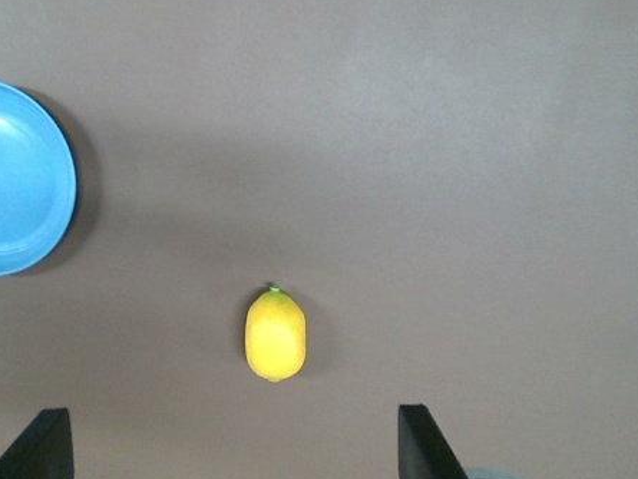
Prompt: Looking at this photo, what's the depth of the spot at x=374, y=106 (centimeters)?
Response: 53.0

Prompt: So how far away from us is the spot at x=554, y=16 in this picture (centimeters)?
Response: 51.5

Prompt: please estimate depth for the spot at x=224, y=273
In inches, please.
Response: 22.2

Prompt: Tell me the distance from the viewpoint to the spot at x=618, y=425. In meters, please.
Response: 0.598

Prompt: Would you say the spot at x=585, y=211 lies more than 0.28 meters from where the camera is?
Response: Yes

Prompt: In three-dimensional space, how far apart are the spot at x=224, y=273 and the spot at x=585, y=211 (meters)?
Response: 0.357

